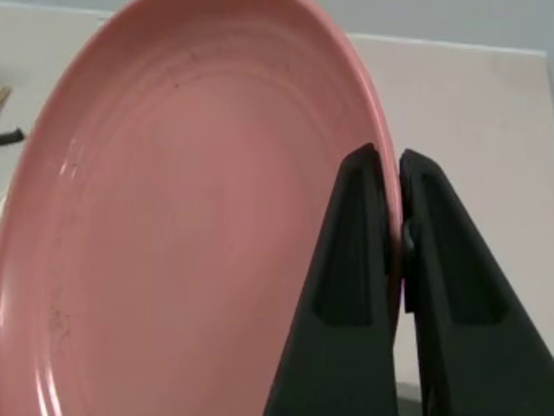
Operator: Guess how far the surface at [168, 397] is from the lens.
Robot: 16.1 cm
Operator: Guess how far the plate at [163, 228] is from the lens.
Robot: 17.6 cm
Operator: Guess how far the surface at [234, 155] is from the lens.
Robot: 16.2 cm
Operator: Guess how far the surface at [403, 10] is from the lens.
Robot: 76.3 cm
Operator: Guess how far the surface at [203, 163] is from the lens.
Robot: 16.9 cm
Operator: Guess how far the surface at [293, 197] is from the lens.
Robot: 14.5 cm
